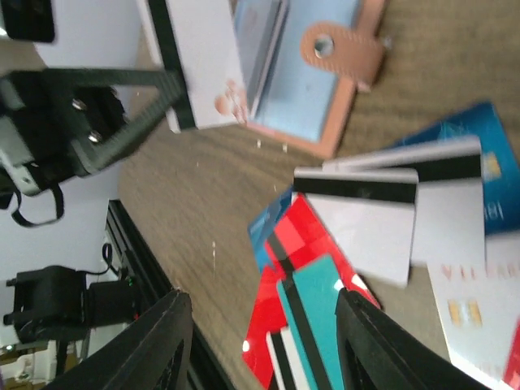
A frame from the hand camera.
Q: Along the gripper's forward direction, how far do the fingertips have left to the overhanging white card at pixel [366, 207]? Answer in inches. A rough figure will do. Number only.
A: 3
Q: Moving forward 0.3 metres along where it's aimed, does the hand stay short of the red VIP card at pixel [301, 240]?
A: No.
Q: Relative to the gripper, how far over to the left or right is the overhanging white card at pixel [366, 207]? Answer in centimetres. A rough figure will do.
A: 5 right
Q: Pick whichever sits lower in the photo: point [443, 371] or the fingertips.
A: Point [443, 371].
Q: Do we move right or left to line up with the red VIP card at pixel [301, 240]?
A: right
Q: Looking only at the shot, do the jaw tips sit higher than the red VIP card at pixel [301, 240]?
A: No.
